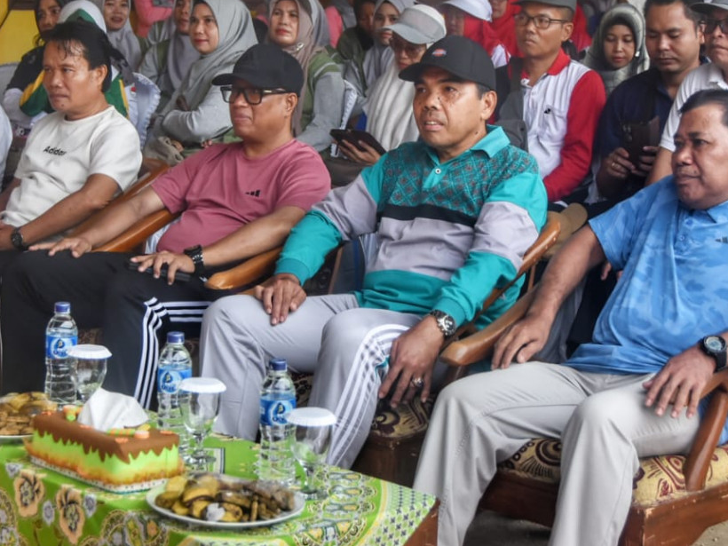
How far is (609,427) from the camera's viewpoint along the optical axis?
9.28 ft

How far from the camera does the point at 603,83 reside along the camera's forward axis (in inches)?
186

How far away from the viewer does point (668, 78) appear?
4.36 m

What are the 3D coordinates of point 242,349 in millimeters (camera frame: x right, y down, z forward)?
(-322, 203, 3531)

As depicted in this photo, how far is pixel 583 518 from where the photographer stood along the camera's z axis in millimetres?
2814

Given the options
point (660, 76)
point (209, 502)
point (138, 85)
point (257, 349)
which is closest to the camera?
point (209, 502)

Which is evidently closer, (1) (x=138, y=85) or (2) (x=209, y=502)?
(2) (x=209, y=502)

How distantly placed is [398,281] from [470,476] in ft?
2.44

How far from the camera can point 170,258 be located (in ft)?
12.7

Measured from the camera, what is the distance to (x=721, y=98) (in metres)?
3.13

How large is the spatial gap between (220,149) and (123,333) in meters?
0.76

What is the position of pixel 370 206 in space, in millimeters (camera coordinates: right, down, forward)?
(19, -189, 3784)

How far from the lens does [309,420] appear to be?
2479 millimetres

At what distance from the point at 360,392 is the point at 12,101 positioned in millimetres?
3242

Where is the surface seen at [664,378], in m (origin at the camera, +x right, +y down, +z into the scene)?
(0.65, 0.23, 2.92)

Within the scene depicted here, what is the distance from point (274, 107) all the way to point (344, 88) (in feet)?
4.95

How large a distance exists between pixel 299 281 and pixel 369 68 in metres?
3.21

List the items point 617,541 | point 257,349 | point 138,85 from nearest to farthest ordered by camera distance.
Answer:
point 617,541 < point 257,349 < point 138,85

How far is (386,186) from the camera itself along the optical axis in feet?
12.3

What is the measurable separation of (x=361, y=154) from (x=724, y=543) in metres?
1.91

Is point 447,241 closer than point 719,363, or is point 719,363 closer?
point 719,363

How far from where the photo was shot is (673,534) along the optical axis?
285 centimetres

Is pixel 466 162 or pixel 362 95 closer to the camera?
pixel 466 162
